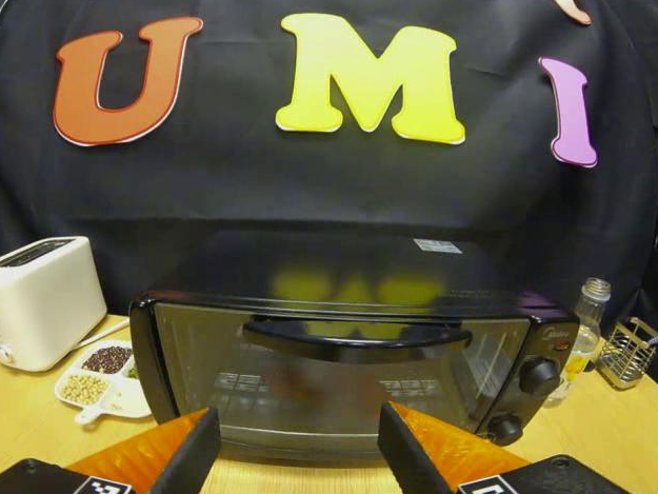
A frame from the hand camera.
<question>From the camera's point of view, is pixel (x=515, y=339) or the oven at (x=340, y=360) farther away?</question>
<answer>pixel (x=515, y=339)</answer>
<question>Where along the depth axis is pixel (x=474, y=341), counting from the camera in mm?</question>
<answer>200</answer>
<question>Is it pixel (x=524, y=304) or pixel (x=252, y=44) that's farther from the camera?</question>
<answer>pixel (x=252, y=44)</answer>
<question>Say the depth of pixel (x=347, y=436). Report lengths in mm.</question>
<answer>235</answer>
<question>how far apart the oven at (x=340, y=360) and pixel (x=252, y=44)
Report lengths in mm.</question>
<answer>580</answer>
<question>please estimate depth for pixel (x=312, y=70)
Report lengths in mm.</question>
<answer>503</answer>
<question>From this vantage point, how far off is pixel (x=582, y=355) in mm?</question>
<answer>287</answer>
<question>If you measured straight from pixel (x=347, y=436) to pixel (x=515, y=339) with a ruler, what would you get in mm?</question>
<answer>158</answer>
